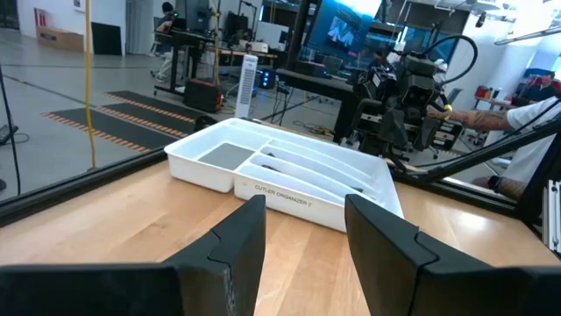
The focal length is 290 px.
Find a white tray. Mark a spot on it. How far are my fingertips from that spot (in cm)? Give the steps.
Where the fingertips would meet: pixel (309, 210), depth ~ 11.0 cm
White tray: pixel (244, 141), depth ~ 66.4 cm
Forward = object depth - fingertip depth = 66.4 - 11.0 = 55.4 cm
Right of the fingertips ~ -10.0 cm
Down from the fingertips ~ -6.3 cm
Distance = sqrt(forward**2 + right**2 + down**2) = sqrt(55.4**2 + (-10.0)**2 + (-6.3)**2) = 56.6 cm
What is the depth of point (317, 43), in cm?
123.4
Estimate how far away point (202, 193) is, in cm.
45.7
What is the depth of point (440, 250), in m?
0.07
